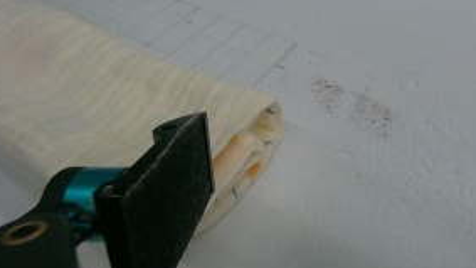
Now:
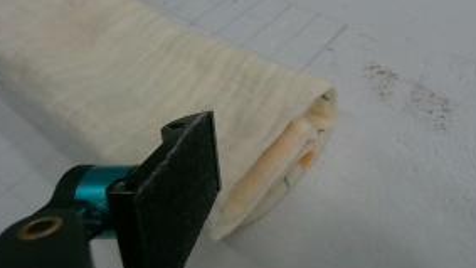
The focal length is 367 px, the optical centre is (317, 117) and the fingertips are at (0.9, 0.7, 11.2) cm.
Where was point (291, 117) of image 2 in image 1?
[235, 131]
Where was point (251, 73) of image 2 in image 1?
[198, 91]
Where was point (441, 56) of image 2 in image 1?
[384, 69]
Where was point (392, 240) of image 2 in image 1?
[336, 242]
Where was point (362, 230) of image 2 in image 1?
[307, 234]
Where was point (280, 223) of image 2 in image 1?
[228, 232]
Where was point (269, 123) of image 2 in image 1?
[213, 139]
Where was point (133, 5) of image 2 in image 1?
[83, 30]
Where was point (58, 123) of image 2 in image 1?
[3, 147]
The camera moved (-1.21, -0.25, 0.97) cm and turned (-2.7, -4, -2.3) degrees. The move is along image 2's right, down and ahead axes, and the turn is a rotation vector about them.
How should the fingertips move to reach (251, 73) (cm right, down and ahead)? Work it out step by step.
In image 1: (198, 91)
Lens distortion: small
With the camera's turn undone = (198, 91) rotated by (2.7, 4, 2.3) degrees = (227, 70)
Disparity in x = 227 - 251 = -24 px
Pixels from centre = 227 - 317 = -90 px
Depth = (focal length · move right - pixels from centre · move ahead) / disparity = (367 · (-1.21) - (-90) · 0.97) / (-24) = (-444.07 - (-87.3)) / (-24) = -356.77 / (-24) = 14.9 cm
Right of the camera = (x - centre x) · depth / focal length = (251 - 317) · 14.9 / 367 = -2.7 cm
Down from the camera = (y - centre y) · depth / focal length = (73 - 117) · 14.9 / 367 = -1.8 cm
Offset = (right, down, depth) - fingertips = (-2.7, -1.8, 14.9) - (0.9, 0.7, 11.2) = (-3.6, -2.5, 3.7) cm
Between the fingers? no
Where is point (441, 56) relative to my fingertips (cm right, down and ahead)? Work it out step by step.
In image 1: (384, 69)
Lens distortion: small
With the camera's turn undone = (384, 69) rotated by (2.7, 4, 2.3) degrees = (414, 54)
Disparity in x = 414 - 441 = -27 px
Pixels from centre = 414 - 317 = 97 px
Depth = (focal length · move right - pixels from centre · move ahead) / disparity = (367 · (-1.21) - 97 · 0.97) / (-27) = (-444.07 - 94.09) / (-27) = -538.16 / (-27) = 19.9 cm
Right of the camera = (x - centre x) · depth / focal length = (441 - 317) · 19.9 / 367 = 6.7 cm
Down from the camera = (y - centre y) · depth / focal length = (56 - 117) · 19.9 / 367 = -3.3 cm
Offset = (right, down, depth) - fingertips = (6.7, -3.3, 19.9) - (0.9, 0.7, 11.2) = (5.8, -4.0, 8.7) cm
Between the fingers? no
